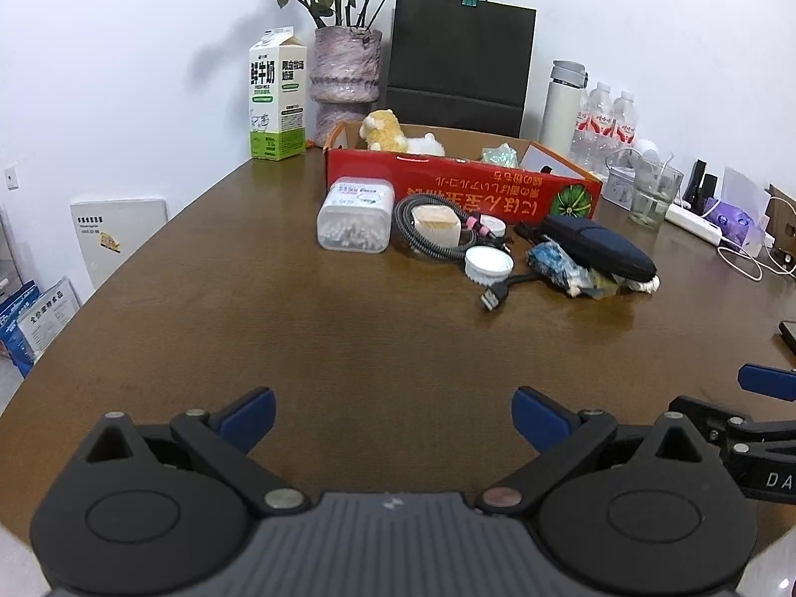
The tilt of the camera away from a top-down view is 55 degrees.
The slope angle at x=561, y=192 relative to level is 88 degrees.
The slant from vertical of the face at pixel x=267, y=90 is 0 degrees.
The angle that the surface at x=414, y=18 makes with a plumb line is 6 degrees.
